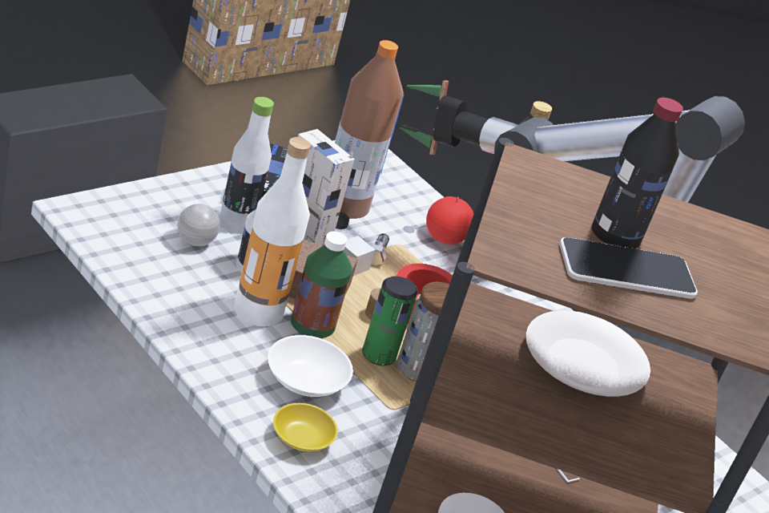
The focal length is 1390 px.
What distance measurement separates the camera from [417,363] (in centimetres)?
202.9

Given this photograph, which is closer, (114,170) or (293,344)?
(293,344)

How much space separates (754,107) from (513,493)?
11.406 ft

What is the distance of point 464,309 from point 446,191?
88.67 inches

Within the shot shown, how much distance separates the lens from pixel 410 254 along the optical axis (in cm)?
231.8

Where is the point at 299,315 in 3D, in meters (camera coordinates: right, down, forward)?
(-0.127, 0.087, 2.069)

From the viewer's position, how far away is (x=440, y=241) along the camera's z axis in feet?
7.74

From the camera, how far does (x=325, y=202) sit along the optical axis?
2184mm

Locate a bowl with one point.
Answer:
(309, 365)

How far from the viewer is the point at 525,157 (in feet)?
5.73

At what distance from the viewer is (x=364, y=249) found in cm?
222.3

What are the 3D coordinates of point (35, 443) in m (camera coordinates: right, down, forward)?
(-0.719, 0.386, 2.875)

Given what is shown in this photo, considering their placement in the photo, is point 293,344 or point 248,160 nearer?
point 293,344

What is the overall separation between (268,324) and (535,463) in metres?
0.44

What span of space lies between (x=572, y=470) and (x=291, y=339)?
54.0 cm

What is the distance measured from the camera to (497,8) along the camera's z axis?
5.21m

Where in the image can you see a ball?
[199, 224]

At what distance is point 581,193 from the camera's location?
1708 millimetres

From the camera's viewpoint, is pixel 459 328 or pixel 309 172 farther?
pixel 309 172
